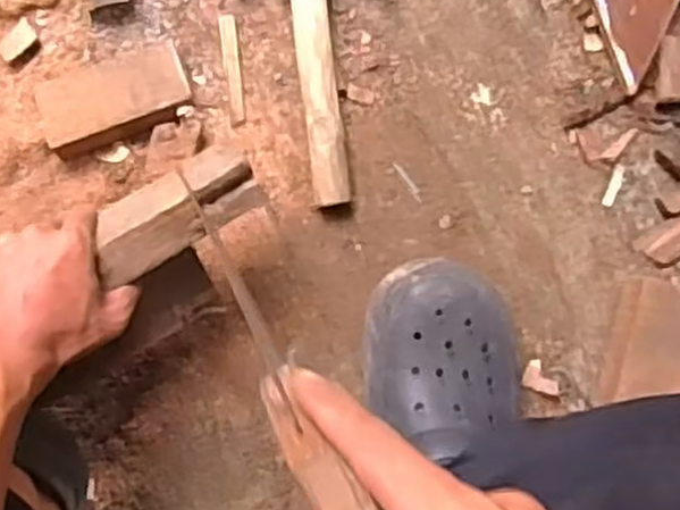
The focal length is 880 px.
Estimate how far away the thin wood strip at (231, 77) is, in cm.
71.2
